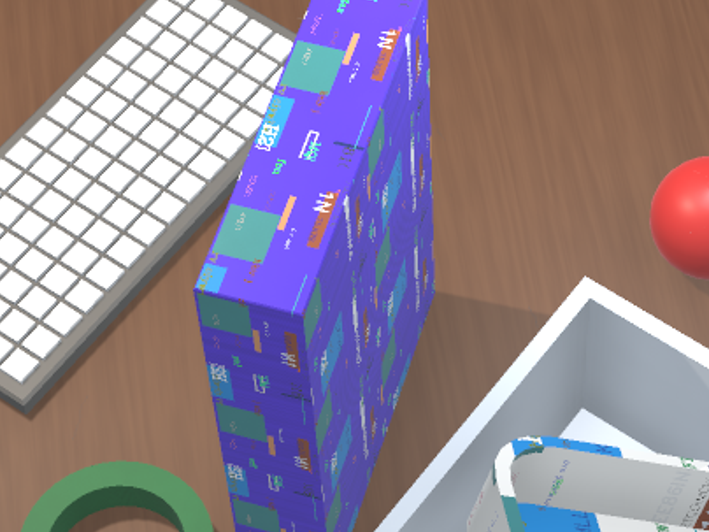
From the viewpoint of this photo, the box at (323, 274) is 1.2 m away.
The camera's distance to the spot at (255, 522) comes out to 1.4 m.
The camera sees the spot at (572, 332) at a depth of 1.4 m.
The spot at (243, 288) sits 1.2 m from the camera.
